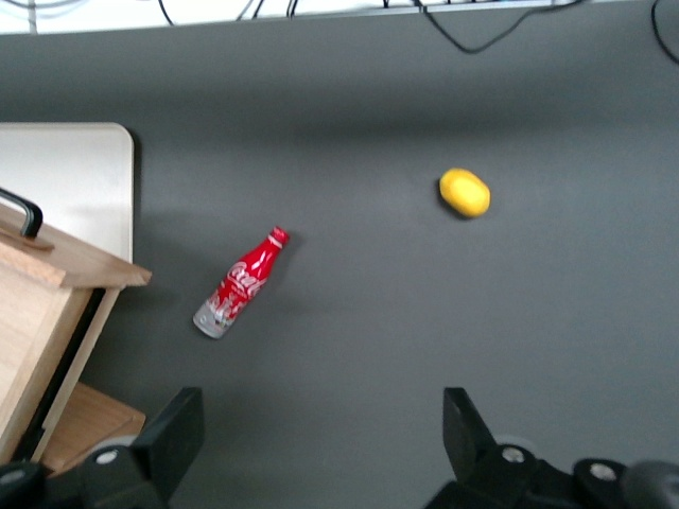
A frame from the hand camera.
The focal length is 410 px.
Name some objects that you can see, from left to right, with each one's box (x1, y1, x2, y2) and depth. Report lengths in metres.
white board: [0, 123, 134, 262]; 0.663 m
wooden box: [0, 205, 151, 464]; 0.388 m
red Coca-Cola bottle: [193, 227, 290, 338]; 0.616 m
yellow lemon: [439, 169, 490, 217]; 0.606 m

